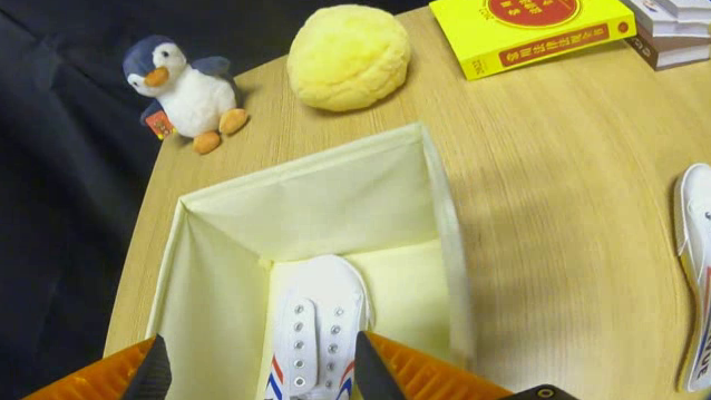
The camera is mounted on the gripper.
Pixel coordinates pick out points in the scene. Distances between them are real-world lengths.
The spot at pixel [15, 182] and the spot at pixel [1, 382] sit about 585 mm from each other.
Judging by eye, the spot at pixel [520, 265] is 297 mm from the camera.
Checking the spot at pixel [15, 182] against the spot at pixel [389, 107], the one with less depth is the spot at pixel [389, 107].
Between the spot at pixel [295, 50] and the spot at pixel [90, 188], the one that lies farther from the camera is the spot at pixel [90, 188].
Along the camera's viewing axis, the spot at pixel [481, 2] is 450 mm out.
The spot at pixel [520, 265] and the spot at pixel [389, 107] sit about 287 mm from each other.
